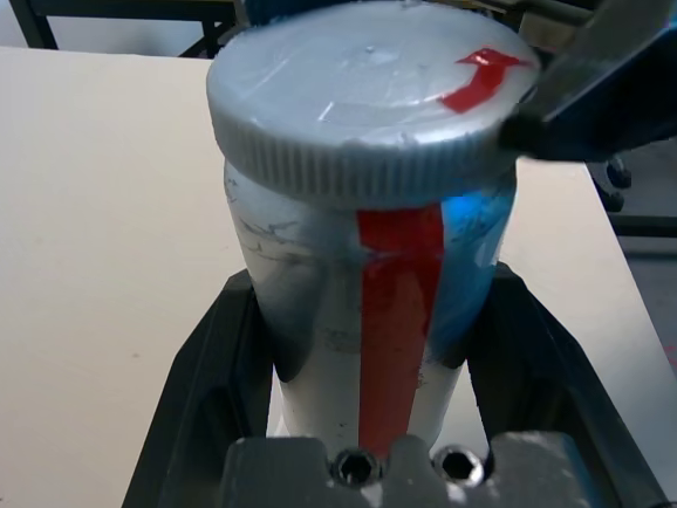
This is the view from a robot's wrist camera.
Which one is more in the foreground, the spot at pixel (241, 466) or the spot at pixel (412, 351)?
The spot at pixel (241, 466)
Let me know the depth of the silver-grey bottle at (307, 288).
77 mm
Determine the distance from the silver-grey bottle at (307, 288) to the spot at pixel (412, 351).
24 mm
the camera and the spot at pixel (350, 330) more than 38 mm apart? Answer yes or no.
Yes
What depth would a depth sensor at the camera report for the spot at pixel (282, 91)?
68 mm
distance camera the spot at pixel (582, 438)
72 mm
